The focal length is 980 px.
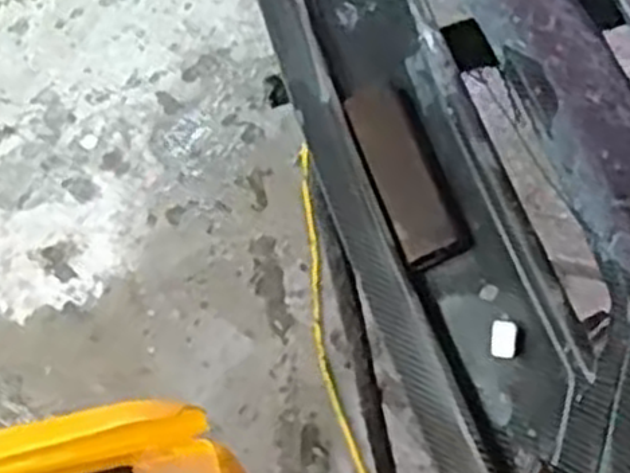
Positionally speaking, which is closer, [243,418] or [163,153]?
[243,418]

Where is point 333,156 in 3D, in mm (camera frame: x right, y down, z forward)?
(15, -64, 788)

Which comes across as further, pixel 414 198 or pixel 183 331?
pixel 183 331

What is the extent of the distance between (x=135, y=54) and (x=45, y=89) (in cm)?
18.0

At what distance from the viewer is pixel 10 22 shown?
6.470 ft

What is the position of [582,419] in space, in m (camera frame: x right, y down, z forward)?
(0.181, 0.124, 0.647)

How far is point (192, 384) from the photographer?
5.166 feet

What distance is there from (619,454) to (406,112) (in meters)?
0.309

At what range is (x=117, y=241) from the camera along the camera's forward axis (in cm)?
172.4

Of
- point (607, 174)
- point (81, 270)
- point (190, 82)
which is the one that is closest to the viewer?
point (607, 174)

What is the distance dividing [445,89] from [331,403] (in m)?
0.862

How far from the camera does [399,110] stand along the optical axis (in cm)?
75.6

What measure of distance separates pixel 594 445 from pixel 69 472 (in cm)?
61.3

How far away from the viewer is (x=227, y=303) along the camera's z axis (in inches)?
64.94

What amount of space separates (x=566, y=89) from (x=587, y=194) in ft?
0.295

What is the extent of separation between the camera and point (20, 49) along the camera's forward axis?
193.5 cm

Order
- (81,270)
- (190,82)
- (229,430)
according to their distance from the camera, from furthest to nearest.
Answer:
(190,82), (81,270), (229,430)

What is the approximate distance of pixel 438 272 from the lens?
722 millimetres

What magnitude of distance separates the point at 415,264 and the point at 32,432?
35.1cm

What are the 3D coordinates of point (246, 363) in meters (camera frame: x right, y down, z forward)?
(-0.110, 0.206, 1.593)

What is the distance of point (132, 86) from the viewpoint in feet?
6.146

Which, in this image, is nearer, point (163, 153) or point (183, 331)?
point (183, 331)

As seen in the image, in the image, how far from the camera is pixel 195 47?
190.1 cm
